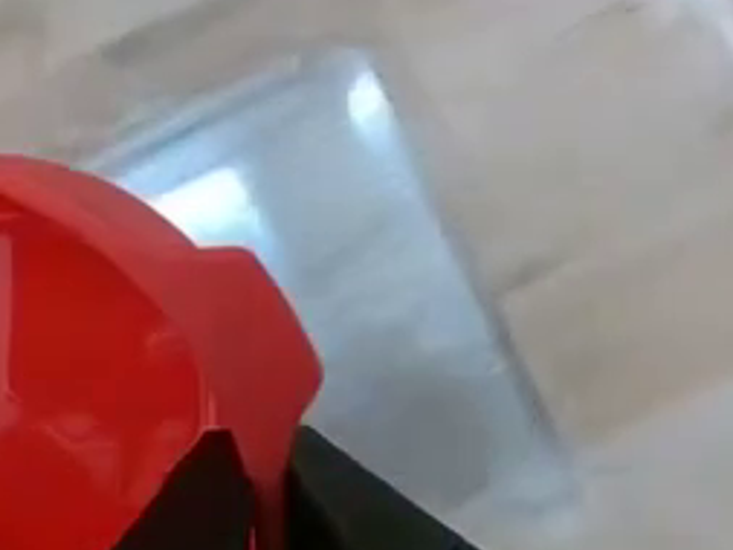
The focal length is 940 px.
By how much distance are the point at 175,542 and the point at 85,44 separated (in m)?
0.168

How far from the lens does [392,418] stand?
0.219m

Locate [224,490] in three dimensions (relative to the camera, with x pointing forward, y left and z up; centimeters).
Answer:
(8.5, 1.3, -2.0)

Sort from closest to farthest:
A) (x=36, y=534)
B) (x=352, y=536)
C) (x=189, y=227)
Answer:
(x=352, y=536) → (x=36, y=534) → (x=189, y=227)

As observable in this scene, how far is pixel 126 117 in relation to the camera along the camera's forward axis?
215mm

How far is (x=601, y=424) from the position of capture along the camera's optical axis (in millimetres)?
226

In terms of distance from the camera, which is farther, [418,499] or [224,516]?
[418,499]

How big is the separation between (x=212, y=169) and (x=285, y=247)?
0.081 ft

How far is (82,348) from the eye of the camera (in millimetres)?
133

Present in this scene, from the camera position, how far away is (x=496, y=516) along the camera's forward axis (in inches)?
8.69

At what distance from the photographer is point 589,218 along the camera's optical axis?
228 millimetres

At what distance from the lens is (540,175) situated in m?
0.227

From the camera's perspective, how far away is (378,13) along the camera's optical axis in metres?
0.225

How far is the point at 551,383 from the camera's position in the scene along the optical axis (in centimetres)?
22.5

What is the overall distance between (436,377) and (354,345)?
0.065 ft

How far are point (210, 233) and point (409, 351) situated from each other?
0.053 metres

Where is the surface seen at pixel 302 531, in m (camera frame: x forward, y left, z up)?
(0.085, 0.006, -0.023)

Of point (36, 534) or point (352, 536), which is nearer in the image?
point (352, 536)

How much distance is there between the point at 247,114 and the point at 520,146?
0.206 feet

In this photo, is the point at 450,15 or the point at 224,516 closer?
the point at 224,516

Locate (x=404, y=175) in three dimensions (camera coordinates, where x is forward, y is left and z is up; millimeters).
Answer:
(223, -8, 23)

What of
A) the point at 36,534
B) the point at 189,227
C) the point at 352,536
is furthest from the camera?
the point at 189,227

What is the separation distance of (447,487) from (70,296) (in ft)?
0.379
